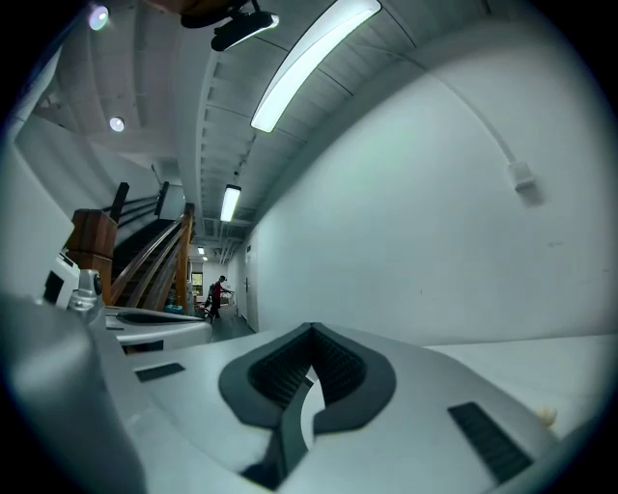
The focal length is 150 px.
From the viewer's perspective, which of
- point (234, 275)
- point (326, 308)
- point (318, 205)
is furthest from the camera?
point (234, 275)

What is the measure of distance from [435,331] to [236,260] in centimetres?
481.7

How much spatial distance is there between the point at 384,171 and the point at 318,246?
2.368 ft

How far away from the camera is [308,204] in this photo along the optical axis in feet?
4.437

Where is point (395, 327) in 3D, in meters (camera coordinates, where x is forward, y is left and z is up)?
(0.603, -0.423, -0.380)

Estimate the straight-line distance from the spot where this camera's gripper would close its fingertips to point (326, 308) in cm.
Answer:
101.3

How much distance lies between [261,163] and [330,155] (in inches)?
46.34

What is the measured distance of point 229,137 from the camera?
132.7cm

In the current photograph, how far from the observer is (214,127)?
115.6 cm

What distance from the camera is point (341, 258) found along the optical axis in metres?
0.960

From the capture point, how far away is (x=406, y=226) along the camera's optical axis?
618 mm

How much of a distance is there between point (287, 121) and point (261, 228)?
5.958 feet

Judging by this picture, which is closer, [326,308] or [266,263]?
[326,308]

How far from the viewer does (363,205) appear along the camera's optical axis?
832mm

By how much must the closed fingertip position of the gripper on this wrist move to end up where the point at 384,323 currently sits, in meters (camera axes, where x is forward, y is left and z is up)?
(0.548, -0.396, -0.327)

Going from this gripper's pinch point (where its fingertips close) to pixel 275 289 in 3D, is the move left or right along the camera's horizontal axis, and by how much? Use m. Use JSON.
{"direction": "left", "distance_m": 0.433}

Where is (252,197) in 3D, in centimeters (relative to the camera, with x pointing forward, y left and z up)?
(257.8, 107.7, 100.6)

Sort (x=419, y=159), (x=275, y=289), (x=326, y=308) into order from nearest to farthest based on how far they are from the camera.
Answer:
(x=419, y=159)
(x=326, y=308)
(x=275, y=289)

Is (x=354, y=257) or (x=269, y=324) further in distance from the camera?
(x=269, y=324)

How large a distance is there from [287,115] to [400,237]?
1598 millimetres

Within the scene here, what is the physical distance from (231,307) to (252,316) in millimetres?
2205

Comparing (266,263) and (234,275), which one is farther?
(234,275)

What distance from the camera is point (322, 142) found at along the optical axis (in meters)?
1.236

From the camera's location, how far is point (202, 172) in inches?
68.50

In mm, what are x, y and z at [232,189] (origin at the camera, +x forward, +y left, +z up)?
(1789, 1061, 836)

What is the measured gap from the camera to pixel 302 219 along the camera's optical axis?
1.415 metres

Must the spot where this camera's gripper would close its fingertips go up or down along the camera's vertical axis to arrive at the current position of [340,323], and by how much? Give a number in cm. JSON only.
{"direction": "down", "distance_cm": 44.2}
